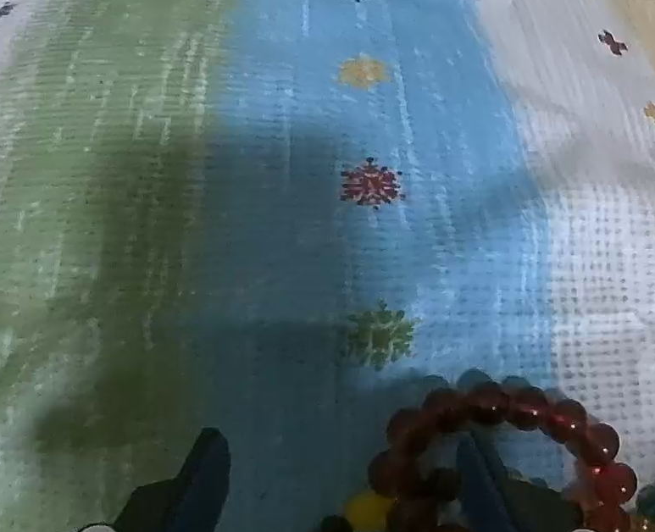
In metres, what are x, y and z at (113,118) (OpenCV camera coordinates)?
(-0.082, -0.058, 0.184)

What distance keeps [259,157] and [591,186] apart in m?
0.123

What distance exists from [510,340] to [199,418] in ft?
0.315

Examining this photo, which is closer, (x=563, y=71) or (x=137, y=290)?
(x=137, y=290)

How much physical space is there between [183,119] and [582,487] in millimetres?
185

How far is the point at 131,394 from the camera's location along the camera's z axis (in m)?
0.139

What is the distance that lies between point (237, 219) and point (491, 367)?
9.3cm

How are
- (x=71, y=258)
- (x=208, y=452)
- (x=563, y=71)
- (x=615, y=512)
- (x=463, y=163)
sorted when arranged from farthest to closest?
1. (x=563, y=71)
2. (x=463, y=163)
3. (x=71, y=258)
4. (x=615, y=512)
5. (x=208, y=452)

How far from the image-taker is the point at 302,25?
213 mm

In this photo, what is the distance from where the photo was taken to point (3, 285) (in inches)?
5.93

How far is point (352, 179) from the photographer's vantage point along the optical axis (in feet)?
0.582

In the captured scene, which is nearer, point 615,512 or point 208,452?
point 208,452

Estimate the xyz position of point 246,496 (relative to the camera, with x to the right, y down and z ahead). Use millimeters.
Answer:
(-22, 62, 130)

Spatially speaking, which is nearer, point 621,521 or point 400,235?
point 621,521

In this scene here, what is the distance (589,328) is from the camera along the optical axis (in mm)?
156

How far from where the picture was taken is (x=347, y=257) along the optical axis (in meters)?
0.163

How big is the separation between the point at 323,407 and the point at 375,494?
1.13 inches

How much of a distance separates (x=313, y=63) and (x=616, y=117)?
135 millimetres

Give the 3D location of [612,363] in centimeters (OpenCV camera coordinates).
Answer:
(9.3, 3.1, 15.0)

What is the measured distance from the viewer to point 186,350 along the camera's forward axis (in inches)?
5.77

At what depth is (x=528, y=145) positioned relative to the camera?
187 millimetres

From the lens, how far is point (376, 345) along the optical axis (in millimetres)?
151

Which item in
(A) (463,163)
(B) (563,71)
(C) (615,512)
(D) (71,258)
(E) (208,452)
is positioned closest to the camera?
(E) (208,452)
